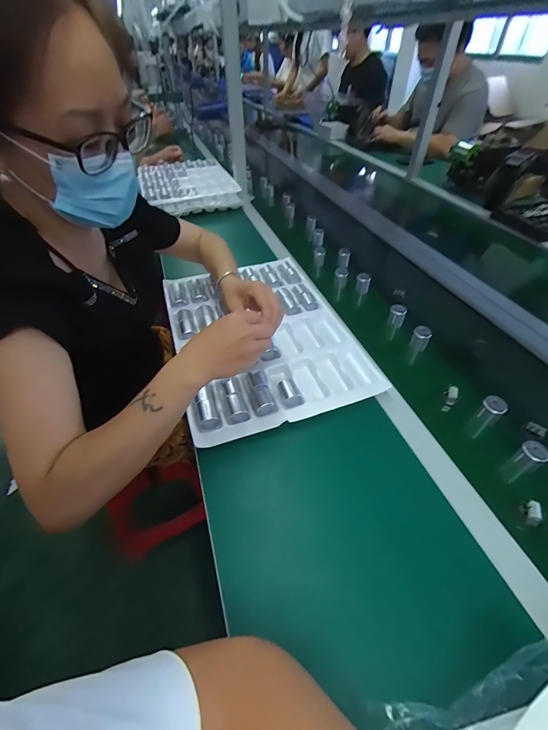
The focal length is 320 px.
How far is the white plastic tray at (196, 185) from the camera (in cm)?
110.4
